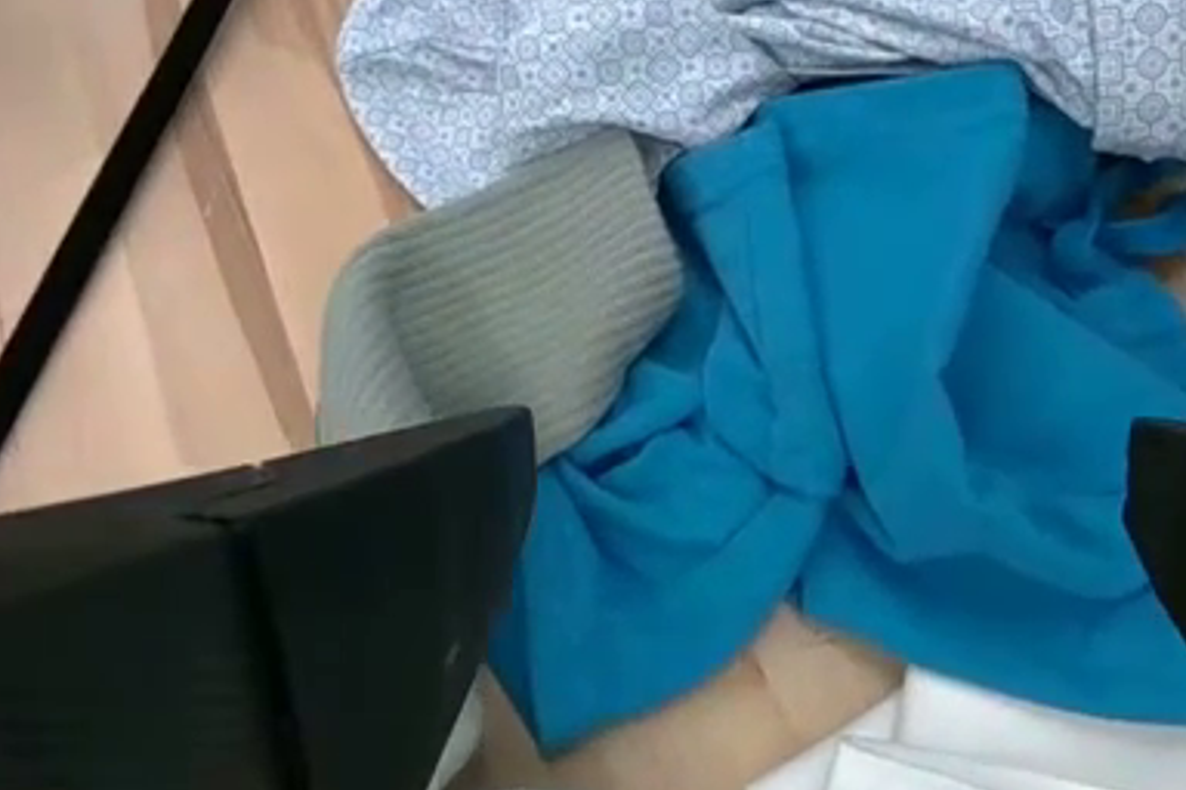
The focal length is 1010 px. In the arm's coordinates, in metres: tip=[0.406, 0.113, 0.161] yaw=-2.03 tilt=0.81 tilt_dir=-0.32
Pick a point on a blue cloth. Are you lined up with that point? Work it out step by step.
Blue cloth: at (891, 378)
Spot straight below the gripper: (870, 631)
Gap right in the image ≈ 0.009 m
Gap up in the image ≈ 0.052 m
Image right, in the arm's axes = (cos(yaw), sin(yaw)) = (cos(-2.03), sin(-2.03)) = (-0.443, -0.896)
Image up, in the arm's axes = (-sin(yaw), cos(yaw)) = (0.896, -0.443)
Move = gap right · image right + gap up · image up = 0.009 · (-0.443, -0.896) + 0.052 · (0.896, -0.443) = (0.043, -0.031) m
Goal = tip + move = (0.406, 0.113) + (0.043, -0.031) = (0.449, 0.082) m
Length of the move = √(0.043² + (-0.031)²) = 0.053 m
Lined up (within 0.02 m)? 0.053 ≥ 0.02, so no
